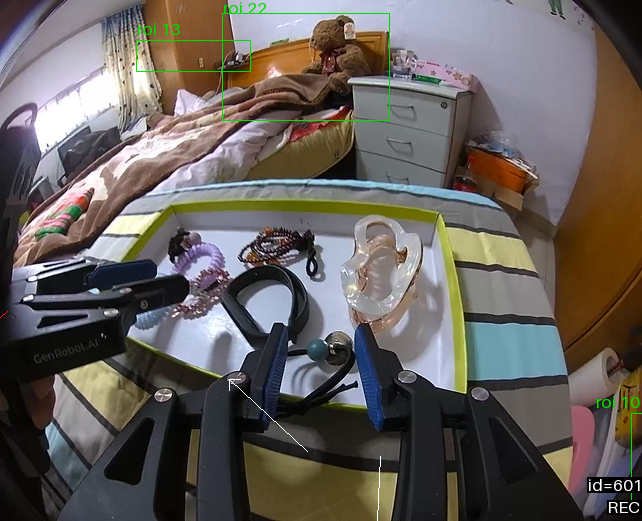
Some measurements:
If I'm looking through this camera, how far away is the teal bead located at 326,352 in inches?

5.3 inches

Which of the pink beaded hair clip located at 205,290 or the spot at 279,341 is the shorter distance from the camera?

the spot at 279,341

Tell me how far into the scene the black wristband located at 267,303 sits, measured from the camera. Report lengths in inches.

6.9 inches

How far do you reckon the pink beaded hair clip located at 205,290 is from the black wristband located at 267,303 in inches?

2.2 inches

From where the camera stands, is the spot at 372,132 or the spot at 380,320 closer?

the spot at 380,320

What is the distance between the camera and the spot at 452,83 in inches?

26.7 inches

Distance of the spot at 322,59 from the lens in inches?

33.3 inches

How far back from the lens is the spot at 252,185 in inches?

11.8 inches

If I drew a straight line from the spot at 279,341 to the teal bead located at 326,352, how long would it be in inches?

1.6 inches

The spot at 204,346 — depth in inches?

6.0 inches

